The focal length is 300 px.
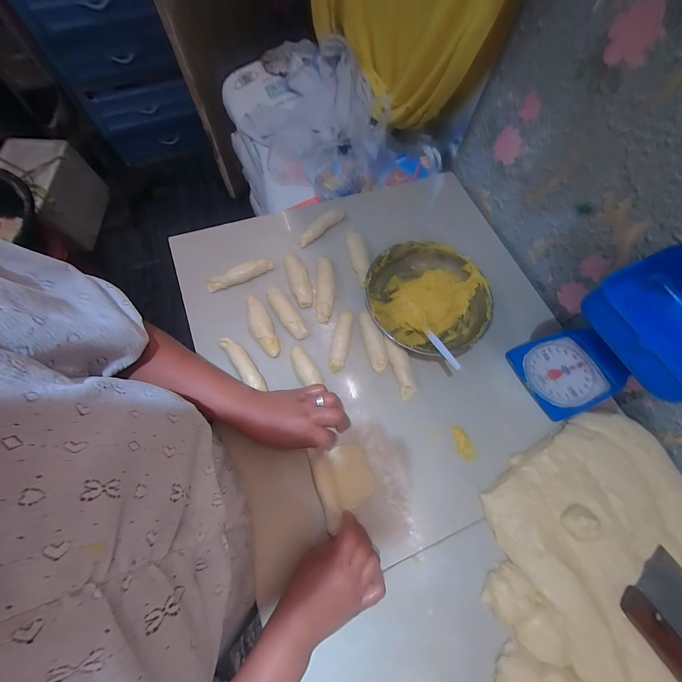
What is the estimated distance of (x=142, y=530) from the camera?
8.33 inches

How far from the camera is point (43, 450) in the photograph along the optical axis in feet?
0.60

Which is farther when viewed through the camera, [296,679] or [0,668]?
[296,679]

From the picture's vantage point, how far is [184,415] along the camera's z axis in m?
0.28

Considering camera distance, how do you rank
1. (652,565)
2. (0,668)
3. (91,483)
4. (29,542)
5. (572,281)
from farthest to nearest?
(572,281) > (652,565) > (91,483) > (29,542) > (0,668)

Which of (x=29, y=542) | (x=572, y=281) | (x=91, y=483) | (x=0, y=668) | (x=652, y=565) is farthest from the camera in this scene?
(x=572, y=281)

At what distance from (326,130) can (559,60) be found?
494 millimetres

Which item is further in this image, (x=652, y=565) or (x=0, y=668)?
(x=652, y=565)

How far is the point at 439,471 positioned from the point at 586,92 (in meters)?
0.53

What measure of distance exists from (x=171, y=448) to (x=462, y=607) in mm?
387

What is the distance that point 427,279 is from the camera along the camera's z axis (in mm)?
501

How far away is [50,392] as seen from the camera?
0.666 ft

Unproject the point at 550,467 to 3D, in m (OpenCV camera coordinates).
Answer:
(0.288, 0.173, 0.410)

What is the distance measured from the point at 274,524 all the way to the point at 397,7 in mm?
950

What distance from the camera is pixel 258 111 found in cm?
77.8

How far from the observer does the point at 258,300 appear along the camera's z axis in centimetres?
49.3

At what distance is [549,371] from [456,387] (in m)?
0.13

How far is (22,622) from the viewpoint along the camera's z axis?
0.14 metres

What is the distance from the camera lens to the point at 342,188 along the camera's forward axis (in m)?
0.65

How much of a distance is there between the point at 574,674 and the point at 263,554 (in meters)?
0.38

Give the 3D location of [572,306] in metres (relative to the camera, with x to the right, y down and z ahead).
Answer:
(0.397, -0.058, 0.512)

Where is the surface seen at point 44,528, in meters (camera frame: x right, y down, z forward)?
(-0.164, 0.104, 0.165)

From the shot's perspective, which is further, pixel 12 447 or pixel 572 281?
pixel 572 281
